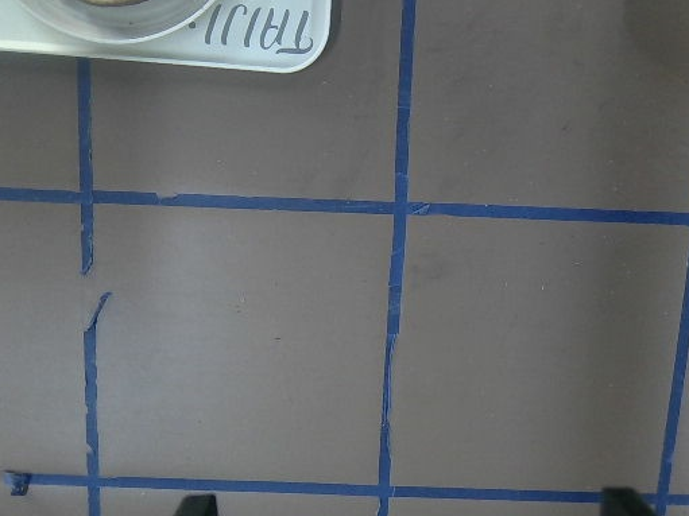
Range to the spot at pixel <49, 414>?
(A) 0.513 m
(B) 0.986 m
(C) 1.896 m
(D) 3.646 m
(A)
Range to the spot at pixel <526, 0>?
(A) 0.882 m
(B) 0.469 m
(B)
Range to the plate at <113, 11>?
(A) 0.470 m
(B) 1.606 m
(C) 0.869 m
(A)
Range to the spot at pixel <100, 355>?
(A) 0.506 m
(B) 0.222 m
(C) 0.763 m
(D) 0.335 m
(A)
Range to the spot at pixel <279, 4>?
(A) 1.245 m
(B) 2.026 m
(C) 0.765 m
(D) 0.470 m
(D)
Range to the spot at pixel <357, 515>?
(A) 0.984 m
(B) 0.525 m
(B)
